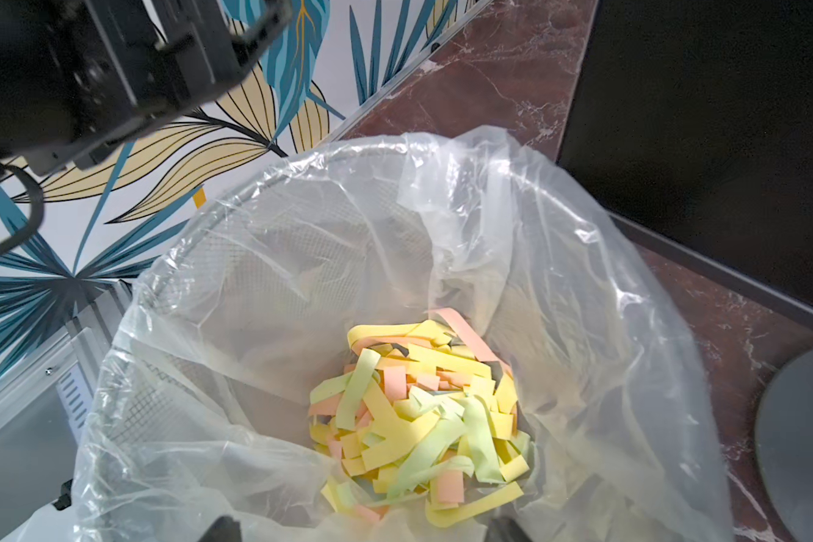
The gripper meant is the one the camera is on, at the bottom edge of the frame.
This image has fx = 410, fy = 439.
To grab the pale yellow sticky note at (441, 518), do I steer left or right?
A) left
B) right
B) right
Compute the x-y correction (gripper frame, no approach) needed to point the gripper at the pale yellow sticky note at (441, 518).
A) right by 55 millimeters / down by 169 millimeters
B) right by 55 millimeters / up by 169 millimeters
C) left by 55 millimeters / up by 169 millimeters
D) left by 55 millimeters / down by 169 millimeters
A) right by 55 millimeters / down by 169 millimeters
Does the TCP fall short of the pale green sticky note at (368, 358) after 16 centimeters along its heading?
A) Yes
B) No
A) Yes
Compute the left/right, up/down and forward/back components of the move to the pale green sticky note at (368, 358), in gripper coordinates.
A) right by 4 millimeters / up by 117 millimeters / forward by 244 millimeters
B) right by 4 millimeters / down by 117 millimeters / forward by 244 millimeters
B) right by 4 millimeters / down by 117 millimeters / forward by 244 millimeters
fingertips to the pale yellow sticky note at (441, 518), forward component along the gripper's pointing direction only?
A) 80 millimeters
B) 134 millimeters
B) 134 millimeters
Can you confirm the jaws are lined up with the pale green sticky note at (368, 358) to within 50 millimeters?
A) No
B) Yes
A) No
